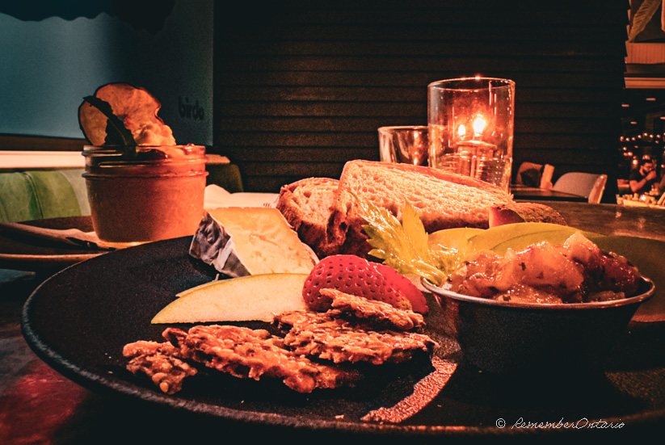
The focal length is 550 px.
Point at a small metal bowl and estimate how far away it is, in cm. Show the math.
Pixel: (535, 330)
Endpoints: (443, 330), (624, 330)
Apparent size = 624 - 443 = 181 px
Real size ≈ 5.2 cm
Distance = focal length × real size / apparent size = 550 × 5.2 / 181 = 15.8 cm
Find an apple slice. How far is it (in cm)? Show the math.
Pixel: (237, 300)
Endpoints: (154, 316), (301, 288)
Apparent size = √((301 - 154)² + (316 - 288)²) = 150 px
Real size ≈ 5.9 cm
Distance = focal length × real size / apparent size = 550 × 5.9 / 150 = 21.6 cm
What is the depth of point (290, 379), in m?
0.147
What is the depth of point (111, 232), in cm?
31.1
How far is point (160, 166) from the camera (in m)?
0.305
